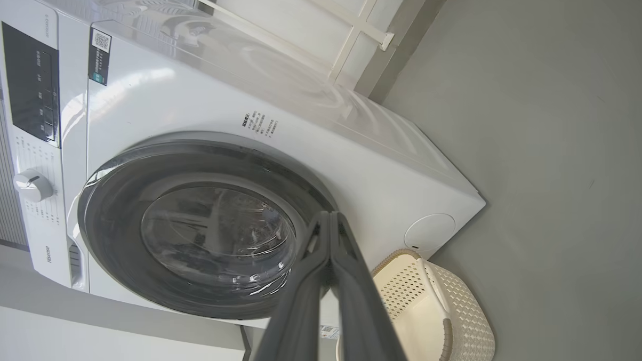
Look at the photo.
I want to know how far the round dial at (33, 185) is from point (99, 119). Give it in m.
0.178 m
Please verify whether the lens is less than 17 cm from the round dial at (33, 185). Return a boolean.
false
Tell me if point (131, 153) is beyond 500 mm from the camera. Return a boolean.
false
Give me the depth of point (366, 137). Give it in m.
0.434 m
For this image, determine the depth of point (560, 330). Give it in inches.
13.3 in
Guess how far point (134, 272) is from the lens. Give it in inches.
18.7 in
